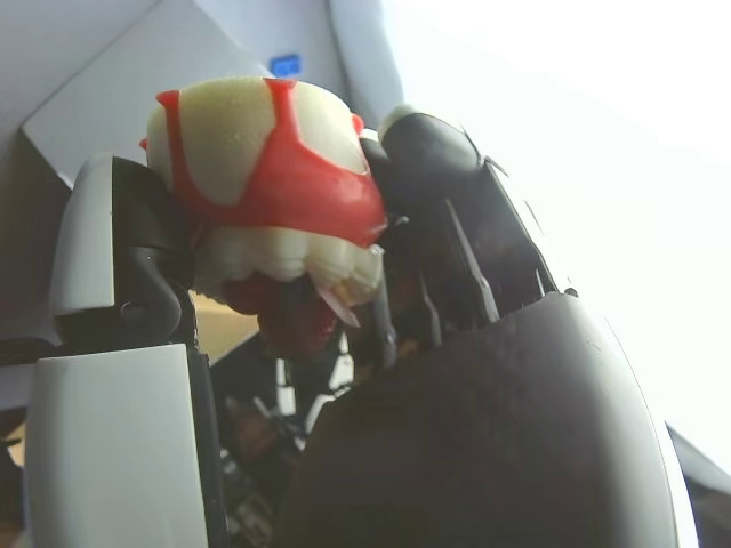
Operator: Which is nearest the camera out of pixel 54,144 and pixel 402,90?
Robot: Pixel 54,144 is in front.
Operator: how far away is pixel 63,103 from pixel 402,90
Robot: I'd say 287 mm.
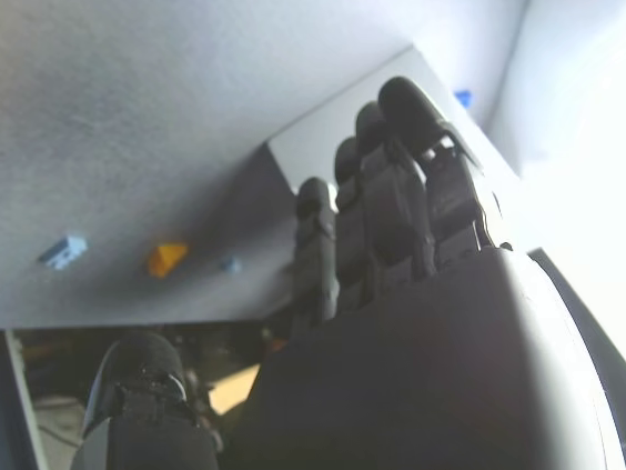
Operator: Which is nearest the camera out of pixel 56,28 and pixel 265,128?
Robot: Pixel 56,28 is in front.
Operator: how far away is pixel 175,195 from pixel 56,28
Robot: I'd say 162 mm.
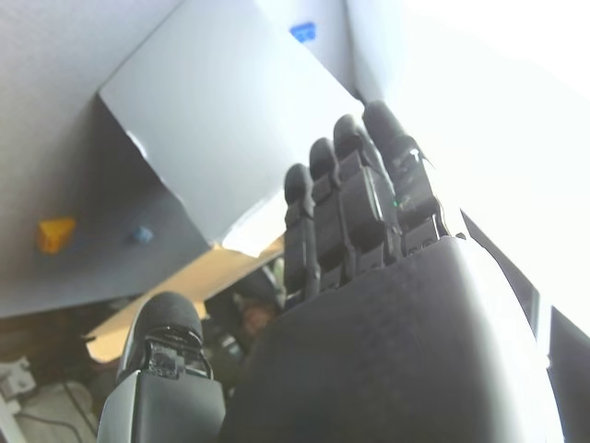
Operator: Which is nearest the camera out of pixel 191,55 and pixel 315,44?
Robot: Pixel 191,55 is in front.
Operator: how far away is pixel 166,123 from pixel 74,234
Robot: I'd say 237 mm.
